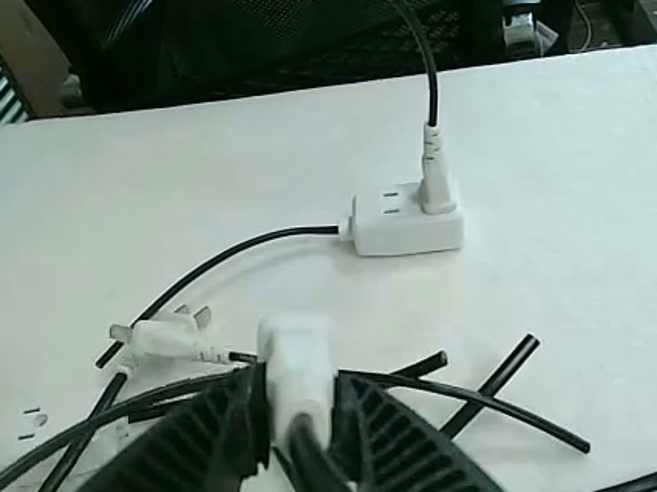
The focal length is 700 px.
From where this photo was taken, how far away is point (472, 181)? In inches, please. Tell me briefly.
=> The depth of point (472, 181) is 13.3 in.
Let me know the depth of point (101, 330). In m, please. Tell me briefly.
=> The distance from the camera to point (101, 330) is 0.312 m.
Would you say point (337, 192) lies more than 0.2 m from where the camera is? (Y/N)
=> Y
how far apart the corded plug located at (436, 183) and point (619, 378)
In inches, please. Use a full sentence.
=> The actual distance between the corded plug located at (436, 183) and point (619, 378) is close to 4.0 in.
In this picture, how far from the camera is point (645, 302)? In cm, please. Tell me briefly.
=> The camera sees point (645, 302) at a depth of 26.8 cm.
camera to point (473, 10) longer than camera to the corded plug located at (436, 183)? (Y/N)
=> Y
